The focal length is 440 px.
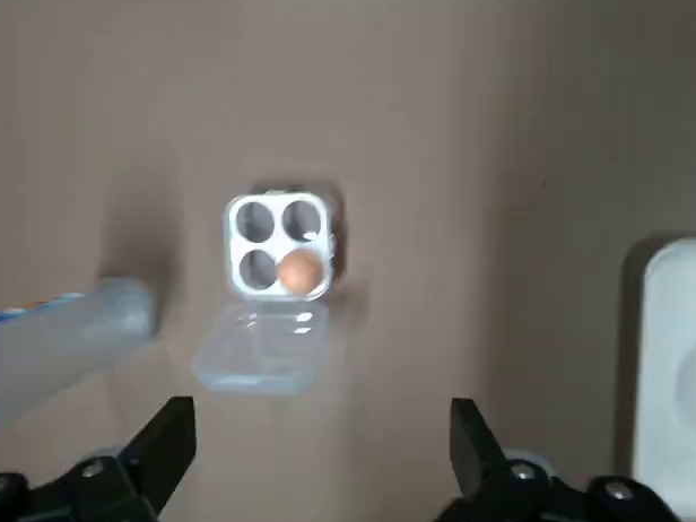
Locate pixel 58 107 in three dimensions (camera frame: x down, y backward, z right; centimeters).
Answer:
(-16.7, -47.4, -31.5)

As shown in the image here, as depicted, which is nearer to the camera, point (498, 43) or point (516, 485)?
point (516, 485)

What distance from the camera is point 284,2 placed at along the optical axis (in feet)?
1.376

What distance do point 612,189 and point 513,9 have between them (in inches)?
7.25

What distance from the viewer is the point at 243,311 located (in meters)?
0.444

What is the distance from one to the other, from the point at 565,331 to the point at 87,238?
1.694ft

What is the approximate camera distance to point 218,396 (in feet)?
1.617

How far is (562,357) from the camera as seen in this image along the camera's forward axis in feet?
1.389

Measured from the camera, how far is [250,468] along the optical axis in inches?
19.65

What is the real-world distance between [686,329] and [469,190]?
23.7 centimetres

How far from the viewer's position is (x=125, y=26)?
44.9cm

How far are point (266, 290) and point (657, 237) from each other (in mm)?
366

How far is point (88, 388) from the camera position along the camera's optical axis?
520 millimetres

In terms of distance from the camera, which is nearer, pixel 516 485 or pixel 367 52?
pixel 516 485

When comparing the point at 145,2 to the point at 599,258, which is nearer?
the point at 599,258

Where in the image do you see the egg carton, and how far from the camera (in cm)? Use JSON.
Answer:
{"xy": [258, 223], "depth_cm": 43.5}

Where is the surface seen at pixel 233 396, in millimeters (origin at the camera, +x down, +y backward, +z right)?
(152, -490, -129)

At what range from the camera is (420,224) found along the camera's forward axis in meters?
0.427
